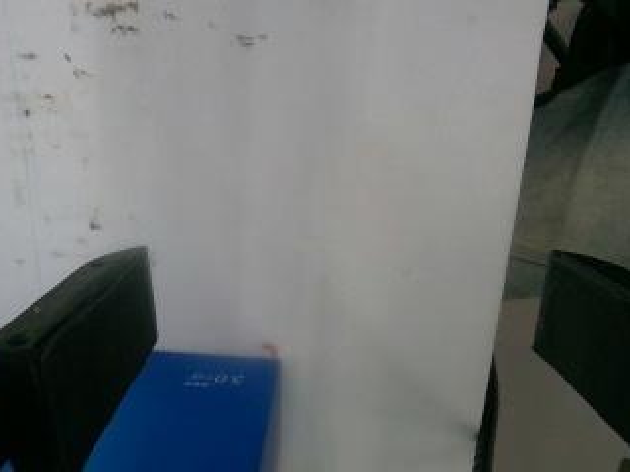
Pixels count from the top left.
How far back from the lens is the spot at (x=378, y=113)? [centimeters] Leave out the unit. 24.4
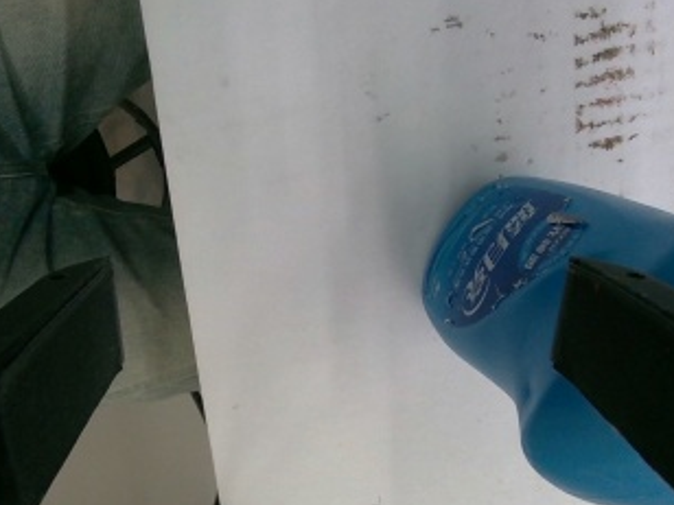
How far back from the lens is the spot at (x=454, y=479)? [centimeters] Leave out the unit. 30.3
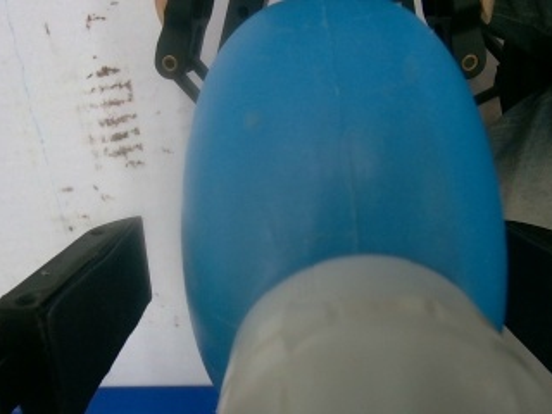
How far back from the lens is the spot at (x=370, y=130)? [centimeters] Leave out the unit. 6.4
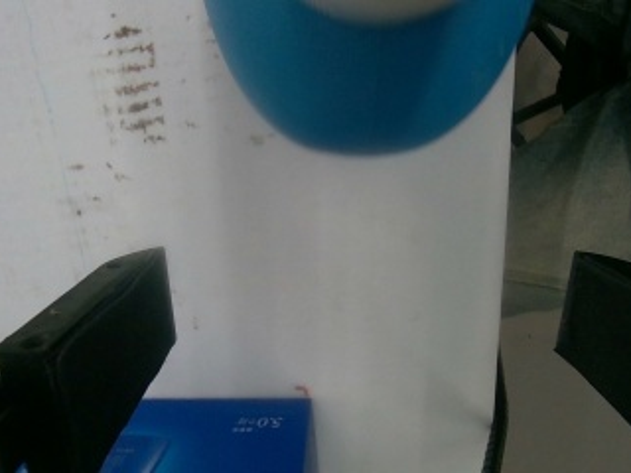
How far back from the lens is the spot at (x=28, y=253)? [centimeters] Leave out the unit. 31.1
